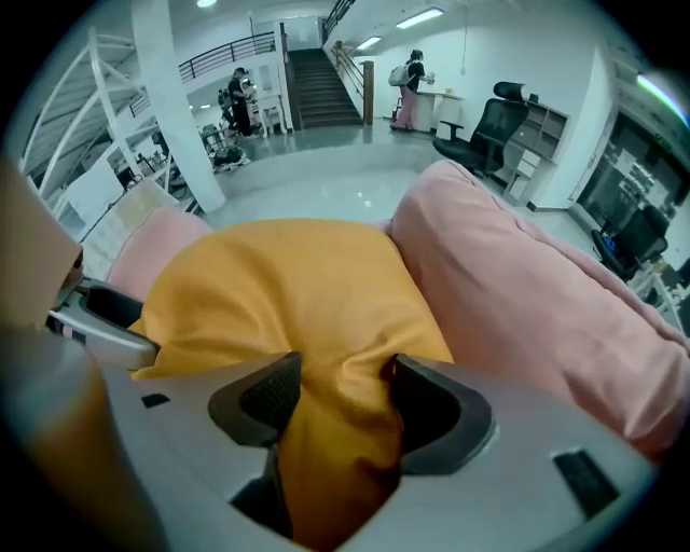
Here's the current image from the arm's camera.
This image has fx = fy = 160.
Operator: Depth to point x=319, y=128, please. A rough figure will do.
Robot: Roughly 2.2 metres.
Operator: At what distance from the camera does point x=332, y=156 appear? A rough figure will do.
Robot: Roughly 1.4 metres.
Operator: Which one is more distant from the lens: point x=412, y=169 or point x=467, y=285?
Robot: Point x=412, y=169.
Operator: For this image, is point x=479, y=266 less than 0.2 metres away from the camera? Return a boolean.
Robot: True
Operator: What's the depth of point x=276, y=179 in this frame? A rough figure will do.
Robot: Roughly 1.5 metres.
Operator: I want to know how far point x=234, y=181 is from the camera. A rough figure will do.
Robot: Roughly 1.3 metres.
